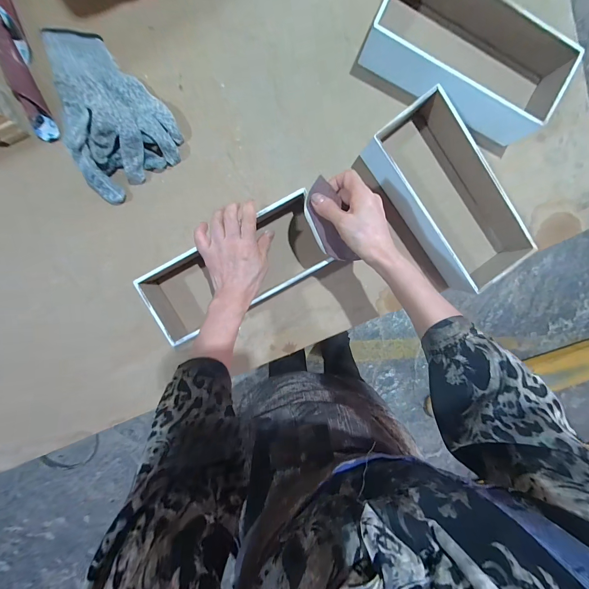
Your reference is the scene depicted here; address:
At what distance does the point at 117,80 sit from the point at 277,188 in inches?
9.91

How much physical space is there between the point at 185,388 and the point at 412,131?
17.81 inches

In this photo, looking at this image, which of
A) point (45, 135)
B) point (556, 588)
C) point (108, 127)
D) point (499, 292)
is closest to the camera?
point (556, 588)

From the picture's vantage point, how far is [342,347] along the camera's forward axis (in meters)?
1.04

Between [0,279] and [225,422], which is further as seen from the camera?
[0,279]

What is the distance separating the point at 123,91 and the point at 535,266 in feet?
4.97

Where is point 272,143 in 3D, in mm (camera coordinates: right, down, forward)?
(-33, -227, 422)

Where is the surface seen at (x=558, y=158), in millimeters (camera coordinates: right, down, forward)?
(417, -214, 445)

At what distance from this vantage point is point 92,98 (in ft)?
1.14

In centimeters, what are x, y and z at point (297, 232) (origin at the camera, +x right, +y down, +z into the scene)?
(0.4, -9.4, 42.3)

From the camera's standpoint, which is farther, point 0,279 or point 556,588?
point 0,279

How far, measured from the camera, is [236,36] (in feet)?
1.30

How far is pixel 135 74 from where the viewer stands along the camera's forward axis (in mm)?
391

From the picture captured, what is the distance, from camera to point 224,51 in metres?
0.40

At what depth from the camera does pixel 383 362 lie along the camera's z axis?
125.5 centimetres

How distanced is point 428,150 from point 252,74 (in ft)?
0.92

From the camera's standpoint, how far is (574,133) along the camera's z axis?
17.28 inches

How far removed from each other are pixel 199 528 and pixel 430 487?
0.529 ft

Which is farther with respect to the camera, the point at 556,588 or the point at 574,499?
the point at 574,499

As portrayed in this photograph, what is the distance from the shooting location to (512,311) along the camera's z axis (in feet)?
4.09

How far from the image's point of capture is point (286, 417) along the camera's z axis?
0.50m

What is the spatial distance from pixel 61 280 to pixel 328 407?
0.47 metres

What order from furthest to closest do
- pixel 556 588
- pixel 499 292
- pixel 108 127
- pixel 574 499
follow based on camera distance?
1. pixel 499 292
2. pixel 108 127
3. pixel 574 499
4. pixel 556 588
